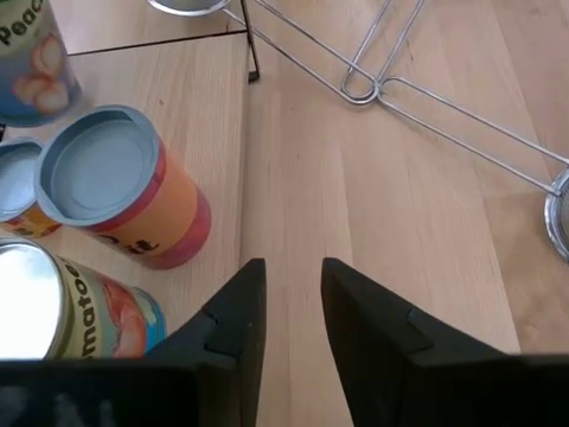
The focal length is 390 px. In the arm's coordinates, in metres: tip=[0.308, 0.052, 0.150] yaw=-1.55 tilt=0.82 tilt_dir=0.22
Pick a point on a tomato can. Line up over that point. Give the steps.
Tomato can: pixel (17, 320)
Going straight down, the gripper lands at: (331, 343)
Gap right in the picture ≈ -0.109 m
Gap up in the picture ≈ -0.007 m (measured parallel to the ground, though from here the point appears above the landing spot)
Picture right, in the arm's axes = (cos(yaw), sin(yaw)) = (cos(-1.55), sin(-1.55)) = (0.021, -1.000)
Picture up, in the arm's axes = (-sin(yaw), cos(yaw)) = (1.000, 0.021)
Move = gap right × picture right + gap up × picture up = -0.109 × (0.021, -1.000) + (-0.007) × (1.000, 0.021) = (-0.009, 0.109) m
Goal = tip + move = (0.308, 0.052) + (-0.009, 0.109) = (0.299, 0.161) m
Distance to move = √((-0.009)² + 0.109²) = 0.109 m
Lined up before moving (within 0.02 m)? 0.109 ≥ 0.02, so no
